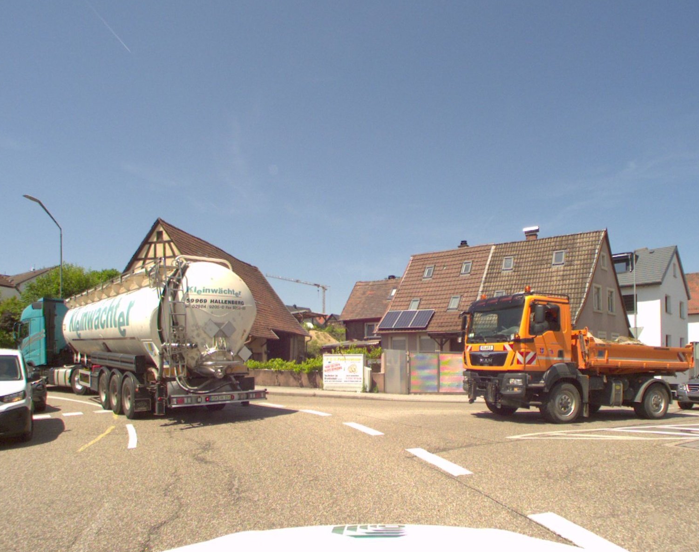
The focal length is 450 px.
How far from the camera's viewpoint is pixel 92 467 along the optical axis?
6260mm

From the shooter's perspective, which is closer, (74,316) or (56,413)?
(56,413)

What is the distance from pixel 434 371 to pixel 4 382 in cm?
1507

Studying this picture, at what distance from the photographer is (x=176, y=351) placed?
928 cm

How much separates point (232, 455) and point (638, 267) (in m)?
33.0

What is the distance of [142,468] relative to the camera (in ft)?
20.0

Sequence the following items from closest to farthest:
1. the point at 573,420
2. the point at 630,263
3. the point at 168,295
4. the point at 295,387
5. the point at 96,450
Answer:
the point at 96,450
the point at 168,295
the point at 573,420
the point at 295,387
the point at 630,263

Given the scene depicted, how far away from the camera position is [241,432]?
8.72 meters

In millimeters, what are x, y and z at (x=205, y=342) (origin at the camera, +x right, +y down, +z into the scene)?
(-3110, 1452, 9767)

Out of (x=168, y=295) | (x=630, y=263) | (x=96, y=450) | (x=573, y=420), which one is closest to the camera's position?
(x=96, y=450)

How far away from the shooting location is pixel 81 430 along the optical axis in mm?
9562

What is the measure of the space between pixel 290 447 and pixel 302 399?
29.6 feet

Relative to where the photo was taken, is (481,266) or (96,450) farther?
(481,266)

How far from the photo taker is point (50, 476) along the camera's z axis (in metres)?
5.79

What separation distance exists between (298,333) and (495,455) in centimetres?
2650

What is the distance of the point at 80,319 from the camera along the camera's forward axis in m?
16.0

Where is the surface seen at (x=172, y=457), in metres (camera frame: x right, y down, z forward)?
(-2.71, 2.74, 6.65)

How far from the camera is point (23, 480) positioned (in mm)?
5691

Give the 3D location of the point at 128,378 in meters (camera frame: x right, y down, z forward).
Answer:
(-5.46, 2.53, 11.08)

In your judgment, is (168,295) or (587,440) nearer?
(587,440)

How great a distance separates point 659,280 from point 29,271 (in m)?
75.4

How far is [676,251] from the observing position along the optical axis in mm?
32366

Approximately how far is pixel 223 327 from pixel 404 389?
10963 mm
